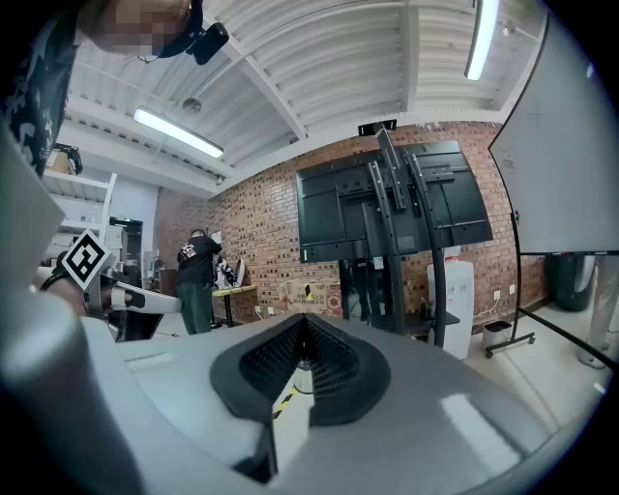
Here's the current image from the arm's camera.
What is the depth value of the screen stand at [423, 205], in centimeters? 54.8 centimeters
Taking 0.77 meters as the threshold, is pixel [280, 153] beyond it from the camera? Yes
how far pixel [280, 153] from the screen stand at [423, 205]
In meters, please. 1.945 meters
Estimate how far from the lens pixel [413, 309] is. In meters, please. 1.128 meters
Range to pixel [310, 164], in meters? 1.641 meters
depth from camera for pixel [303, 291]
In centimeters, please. 117.6 centimeters
